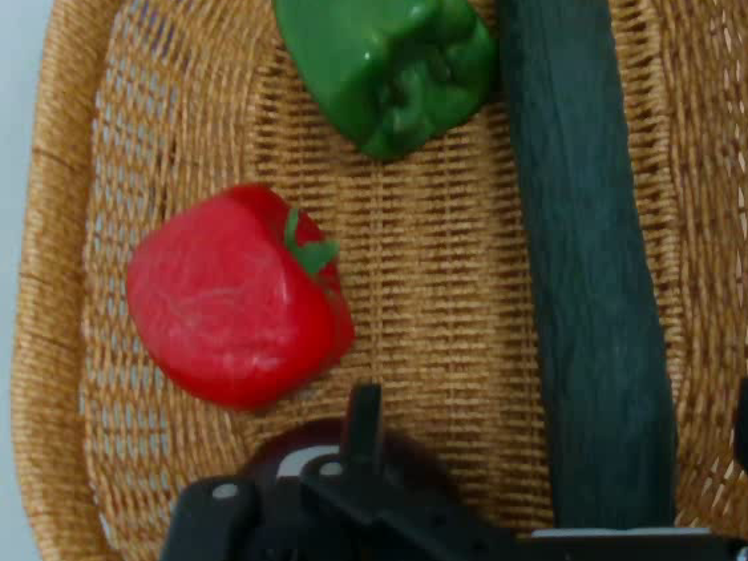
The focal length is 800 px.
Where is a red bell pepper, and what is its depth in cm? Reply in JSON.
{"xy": [237, 317], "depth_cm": 25.7}
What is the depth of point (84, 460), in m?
0.275
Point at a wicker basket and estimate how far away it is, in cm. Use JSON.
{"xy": [744, 196], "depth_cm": 25.8}
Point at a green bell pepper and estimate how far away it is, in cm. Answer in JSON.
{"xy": [388, 56], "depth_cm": 26.9}
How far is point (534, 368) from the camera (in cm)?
28.1
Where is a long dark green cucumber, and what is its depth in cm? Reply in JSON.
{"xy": [591, 302], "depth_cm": 22.2}
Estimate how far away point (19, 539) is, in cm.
32.9
